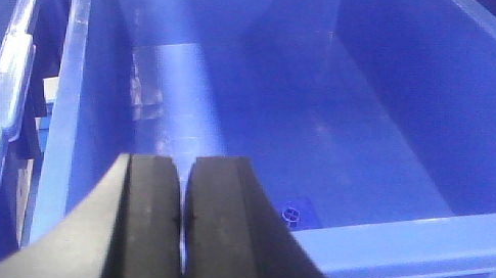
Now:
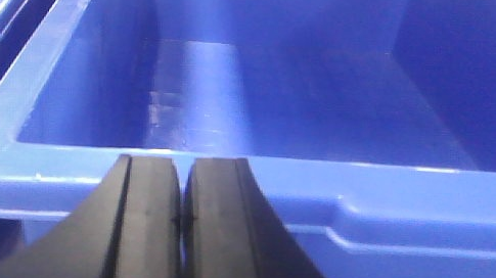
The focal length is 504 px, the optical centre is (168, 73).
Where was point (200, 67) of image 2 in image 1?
[172, 73]
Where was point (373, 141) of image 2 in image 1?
[322, 125]
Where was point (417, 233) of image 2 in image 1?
out of view
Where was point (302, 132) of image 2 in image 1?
[263, 126]
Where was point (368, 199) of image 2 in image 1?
hidden
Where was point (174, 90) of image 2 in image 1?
[153, 101]
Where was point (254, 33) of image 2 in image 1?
[214, 31]
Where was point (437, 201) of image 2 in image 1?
[328, 257]
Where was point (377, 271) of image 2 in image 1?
out of view
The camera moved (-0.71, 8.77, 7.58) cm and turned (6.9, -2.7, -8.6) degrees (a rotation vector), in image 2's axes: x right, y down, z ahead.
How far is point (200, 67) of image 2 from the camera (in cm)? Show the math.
Same point in image 1: (172, 73)
Lens distortion: small
Corrected for the turn = (172, 73) rotated by (-6.9, 2.7, 8.6) degrees = (191, 136)
Parallax in y = 136 - 67 = 69 px
Pixels from centre = 136 - 73 = 63 px
Depth = (focal length * move down - pixels from centre * move ahead) / parallax = (504 * 8.77 - 63 * 7.58) / 69 = (4420.08 - 477.54) / 69 = 3942.54 / 69 = 57.1 cm
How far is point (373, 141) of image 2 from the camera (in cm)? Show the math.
Same point in image 1: (322, 125)
Lens distortion: small
Corrected for the turn = (322, 125) rotated by (-6.9, 2.7, 8.6) degrees = (338, 214)
Parallax in y = 214 - 141 = 73 px
Pixels from centre = 214 - 73 = 141 px
Depth = (focal length * move down - pixels from centre * move ahead) / parallax = (504 * 8.77 - 141 * 7.58) / 73 = (4420.08 - 1068.78) / 73 = 3351.3 / 73 = 45.9 cm
